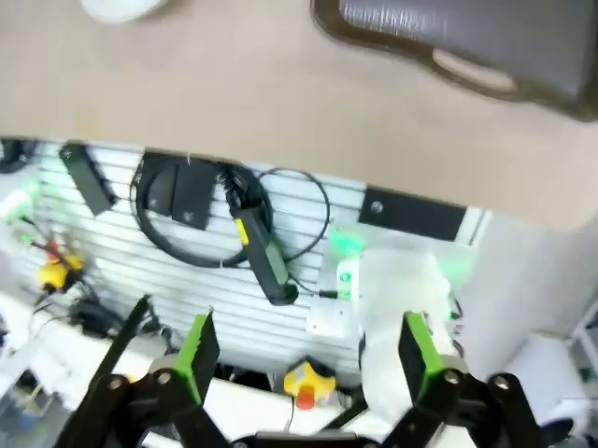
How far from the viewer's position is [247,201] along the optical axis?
1.576 feet

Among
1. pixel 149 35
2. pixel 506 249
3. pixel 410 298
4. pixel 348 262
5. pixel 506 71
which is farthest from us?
pixel 506 249

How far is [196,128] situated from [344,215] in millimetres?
261

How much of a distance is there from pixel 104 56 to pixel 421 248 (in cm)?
48.7

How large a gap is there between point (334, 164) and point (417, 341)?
0.721ft

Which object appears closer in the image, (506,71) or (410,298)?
(506,71)

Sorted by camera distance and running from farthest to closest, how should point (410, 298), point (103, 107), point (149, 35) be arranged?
point (410, 298) → point (103, 107) → point (149, 35)

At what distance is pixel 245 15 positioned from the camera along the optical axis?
0.811 feet

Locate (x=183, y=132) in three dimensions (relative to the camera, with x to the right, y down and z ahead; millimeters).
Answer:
(-114, -98, 310)

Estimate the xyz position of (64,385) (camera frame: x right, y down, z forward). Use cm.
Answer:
(-77.8, 51.3, 84.6)

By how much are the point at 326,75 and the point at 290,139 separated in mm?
68

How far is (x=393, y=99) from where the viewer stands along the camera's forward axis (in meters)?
0.271

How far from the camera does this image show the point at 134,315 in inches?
19.45

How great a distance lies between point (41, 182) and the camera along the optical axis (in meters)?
0.539

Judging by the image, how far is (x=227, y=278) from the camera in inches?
23.28

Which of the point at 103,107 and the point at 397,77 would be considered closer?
the point at 397,77

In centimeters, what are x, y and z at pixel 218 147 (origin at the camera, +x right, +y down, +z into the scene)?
(-7.9, -8.2, 31.4)

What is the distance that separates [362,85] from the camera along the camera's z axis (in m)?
0.269

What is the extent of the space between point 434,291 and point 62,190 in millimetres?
673

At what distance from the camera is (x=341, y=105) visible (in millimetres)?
280

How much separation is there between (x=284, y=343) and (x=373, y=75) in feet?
1.779

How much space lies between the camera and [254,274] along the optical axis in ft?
1.713

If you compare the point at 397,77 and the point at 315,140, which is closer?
the point at 397,77
